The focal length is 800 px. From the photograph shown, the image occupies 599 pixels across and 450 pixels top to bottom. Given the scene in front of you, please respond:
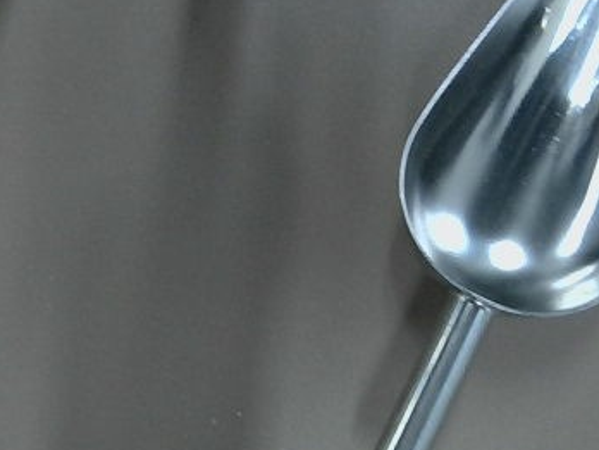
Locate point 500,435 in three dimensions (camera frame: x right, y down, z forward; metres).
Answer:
(0.085, 0.089, 0.332)

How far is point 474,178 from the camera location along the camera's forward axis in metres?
0.309

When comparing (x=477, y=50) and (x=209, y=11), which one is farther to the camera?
(x=209, y=11)

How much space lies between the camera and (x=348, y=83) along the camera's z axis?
346mm

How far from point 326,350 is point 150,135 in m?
0.120

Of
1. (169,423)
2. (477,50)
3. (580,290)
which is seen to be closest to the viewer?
(580,290)

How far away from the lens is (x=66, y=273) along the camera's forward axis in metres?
0.347

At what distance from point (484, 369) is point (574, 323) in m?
0.042

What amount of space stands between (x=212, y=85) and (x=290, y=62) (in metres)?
0.035

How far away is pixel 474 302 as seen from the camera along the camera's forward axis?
0.292m

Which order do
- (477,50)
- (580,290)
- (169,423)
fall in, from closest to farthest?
1. (580,290)
2. (477,50)
3. (169,423)

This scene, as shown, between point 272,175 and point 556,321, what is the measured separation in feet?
0.445

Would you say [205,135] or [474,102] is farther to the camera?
[205,135]

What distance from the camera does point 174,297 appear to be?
34.3 cm

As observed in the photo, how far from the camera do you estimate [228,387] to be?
339 millimetres

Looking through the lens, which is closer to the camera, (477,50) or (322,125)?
(477,50)

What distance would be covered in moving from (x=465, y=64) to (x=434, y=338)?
106 millimetres

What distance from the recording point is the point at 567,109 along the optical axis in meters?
0.314

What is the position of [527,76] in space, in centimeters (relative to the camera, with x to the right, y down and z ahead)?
(8.9, -5.8, 31.7)

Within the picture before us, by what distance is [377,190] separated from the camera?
34.2cm

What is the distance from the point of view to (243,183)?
0.345m

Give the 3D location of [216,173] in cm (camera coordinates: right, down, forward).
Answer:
(-3.6, -2.2, 34.6)
